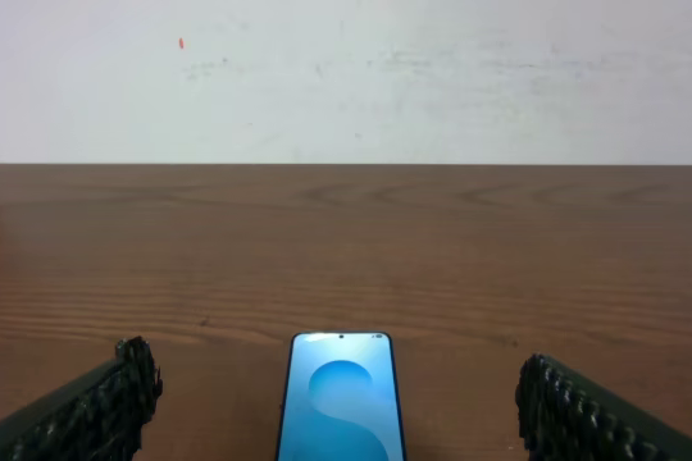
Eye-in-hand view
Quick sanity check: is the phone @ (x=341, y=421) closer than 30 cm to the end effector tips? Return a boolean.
true
